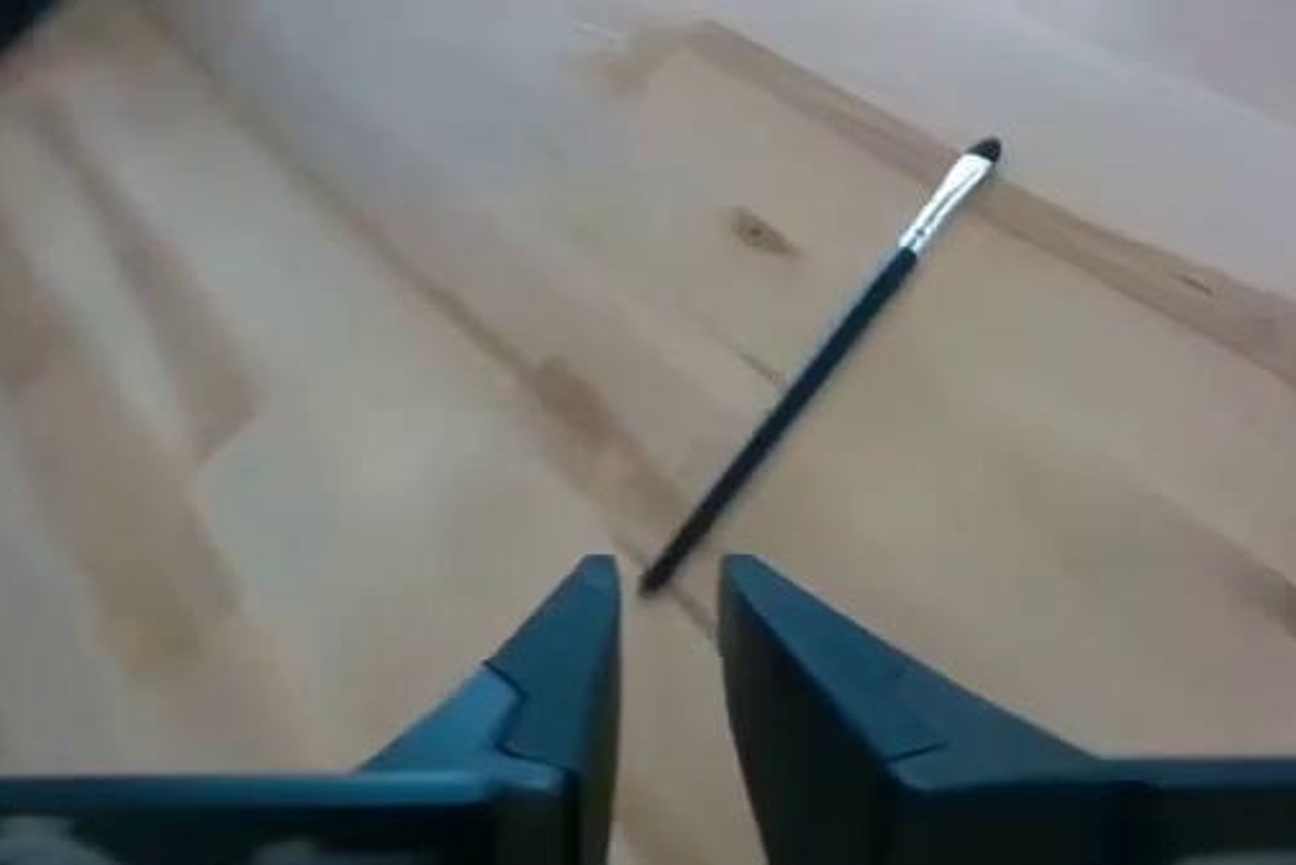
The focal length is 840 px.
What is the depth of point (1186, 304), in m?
0.187
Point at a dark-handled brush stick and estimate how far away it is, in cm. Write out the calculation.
Pixel: (976, 162)
Opposite edges: (642, 593), (995, 139)
Apparent size = sqrt((995 - 642)**2 + (593 - 139)**2) = 575 px
Physical size ~ 14.8 cm
Distance from the camera = focal length * physical size / apparent size = 840 * 14.8 / 575 = 21.6 cm
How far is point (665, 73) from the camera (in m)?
0.261
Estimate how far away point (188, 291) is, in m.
0.299
